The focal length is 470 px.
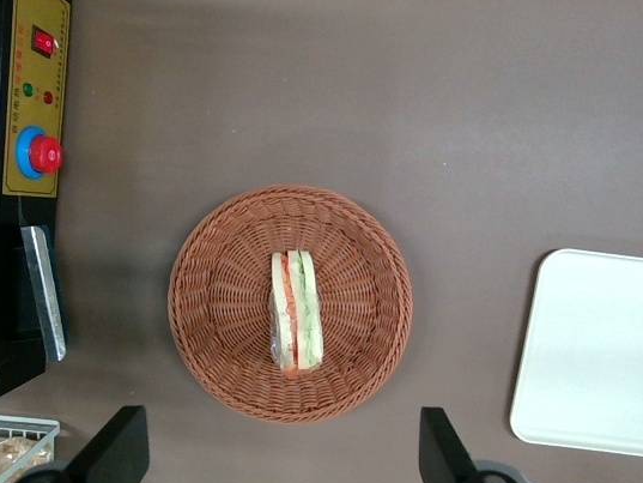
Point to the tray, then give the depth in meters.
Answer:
(618, 355), 0.598 meters

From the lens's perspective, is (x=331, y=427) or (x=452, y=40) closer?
(x=452, y=40)

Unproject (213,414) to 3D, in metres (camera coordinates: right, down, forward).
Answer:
(-0.147, 0.236, 0.622)

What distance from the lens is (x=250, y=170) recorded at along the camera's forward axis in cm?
59.1

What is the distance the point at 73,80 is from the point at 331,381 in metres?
0.496

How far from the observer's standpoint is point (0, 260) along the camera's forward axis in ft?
1.602

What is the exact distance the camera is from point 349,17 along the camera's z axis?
57.2cm

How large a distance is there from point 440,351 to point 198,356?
0.312 meters

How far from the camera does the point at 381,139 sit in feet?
1.913

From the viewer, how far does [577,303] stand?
0.593m

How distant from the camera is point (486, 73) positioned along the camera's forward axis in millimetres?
573

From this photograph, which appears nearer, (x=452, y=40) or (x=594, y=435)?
(x=452, y=40)

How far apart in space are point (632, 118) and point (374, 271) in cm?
36.7

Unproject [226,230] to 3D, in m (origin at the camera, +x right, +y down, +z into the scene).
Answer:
(-0.116, -0.013, 0.571)

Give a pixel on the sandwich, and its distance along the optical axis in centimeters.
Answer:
[296, 313], 51.3 centimeters

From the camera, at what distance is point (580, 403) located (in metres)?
0.605

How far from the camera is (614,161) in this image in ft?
1.896

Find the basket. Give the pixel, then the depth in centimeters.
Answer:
(212,296), 59.6 centimeters

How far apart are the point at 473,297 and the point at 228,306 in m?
0.317
